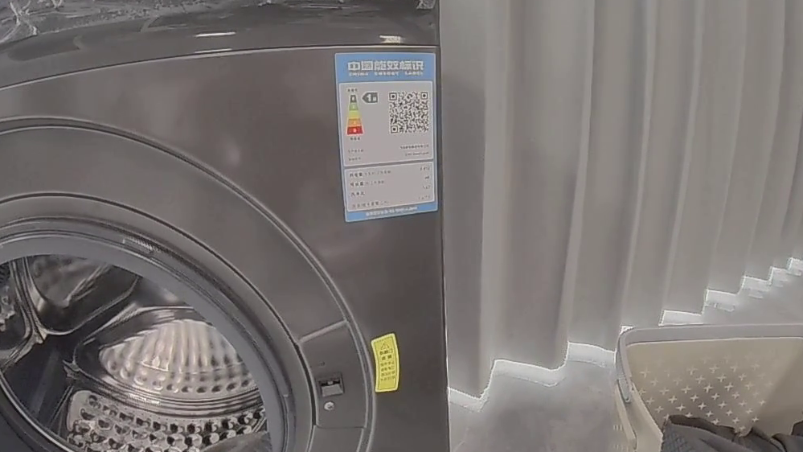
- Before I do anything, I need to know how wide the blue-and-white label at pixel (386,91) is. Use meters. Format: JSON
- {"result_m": 0.062}
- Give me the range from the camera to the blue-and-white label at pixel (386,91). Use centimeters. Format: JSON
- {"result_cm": 25.8}
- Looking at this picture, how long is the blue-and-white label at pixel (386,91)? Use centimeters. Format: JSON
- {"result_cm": 10.9}
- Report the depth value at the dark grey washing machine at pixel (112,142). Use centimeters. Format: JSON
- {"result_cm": 20.5}
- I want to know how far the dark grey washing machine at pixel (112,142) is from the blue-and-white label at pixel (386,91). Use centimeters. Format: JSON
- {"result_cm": 17.5}
